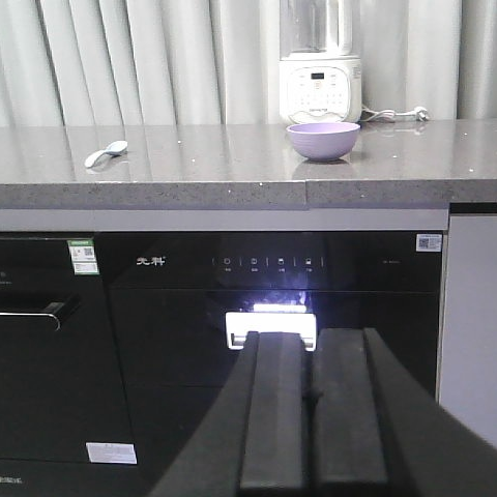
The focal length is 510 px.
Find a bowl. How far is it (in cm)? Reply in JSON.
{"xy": [323, 142], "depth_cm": 89.4}
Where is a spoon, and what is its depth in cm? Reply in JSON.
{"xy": [116, 149], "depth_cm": 104.5}
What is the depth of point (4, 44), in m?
1.45
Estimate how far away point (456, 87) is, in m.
1.37
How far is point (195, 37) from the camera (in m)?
1.38
